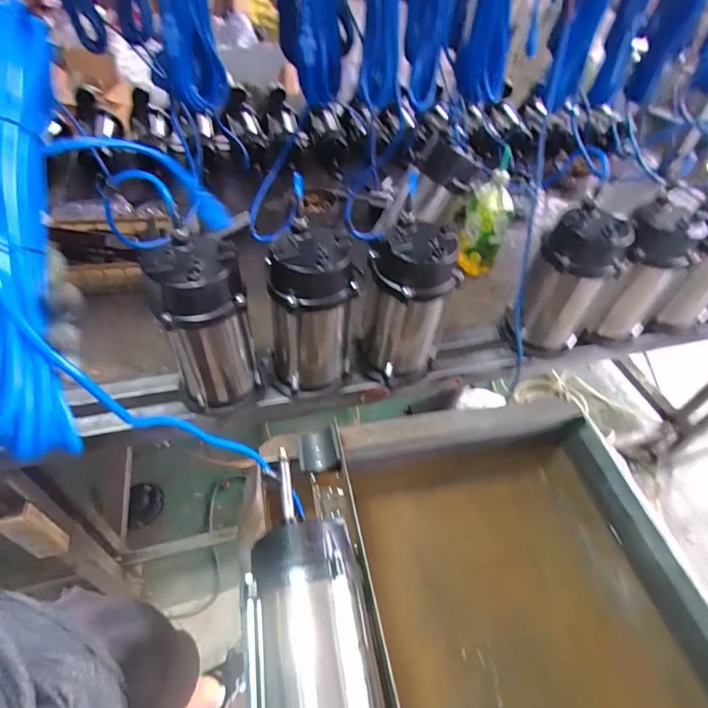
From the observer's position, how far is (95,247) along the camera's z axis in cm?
88.6

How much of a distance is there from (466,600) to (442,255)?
567 mm

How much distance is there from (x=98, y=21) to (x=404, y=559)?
3.702 ft

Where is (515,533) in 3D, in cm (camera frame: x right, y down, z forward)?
(28.4, 31.5, 76.4)

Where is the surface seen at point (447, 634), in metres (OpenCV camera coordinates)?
(0.151, 0.455, 0.707)

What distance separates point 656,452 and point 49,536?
5.683 feet

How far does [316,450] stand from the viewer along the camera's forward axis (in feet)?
2.181

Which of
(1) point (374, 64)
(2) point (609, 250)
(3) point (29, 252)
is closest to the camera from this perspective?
(3) point (29, 252)

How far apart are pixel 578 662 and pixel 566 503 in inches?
9.09

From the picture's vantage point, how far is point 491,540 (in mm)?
765

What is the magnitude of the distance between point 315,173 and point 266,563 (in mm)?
1078

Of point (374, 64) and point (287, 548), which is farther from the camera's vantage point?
point (374, 64)

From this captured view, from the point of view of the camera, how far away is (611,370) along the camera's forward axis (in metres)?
1.793

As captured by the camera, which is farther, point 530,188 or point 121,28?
point 530,188

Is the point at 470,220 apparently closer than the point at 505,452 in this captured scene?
No

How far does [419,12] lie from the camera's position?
82.7cm

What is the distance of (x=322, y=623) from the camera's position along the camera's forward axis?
41.2 cm

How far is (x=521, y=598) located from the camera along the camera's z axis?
2.355ft

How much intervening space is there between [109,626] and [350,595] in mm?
293

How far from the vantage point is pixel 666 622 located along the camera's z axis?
0.648 meters

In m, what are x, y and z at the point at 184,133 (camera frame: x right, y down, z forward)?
(-0.469, -0.608, 1.204)

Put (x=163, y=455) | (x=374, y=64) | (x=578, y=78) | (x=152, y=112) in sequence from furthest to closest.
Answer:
(x=163, y=455) → (x=152, y=112) → (x=578, y=78) → (x=374, y=64)

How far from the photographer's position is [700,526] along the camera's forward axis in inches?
55.34
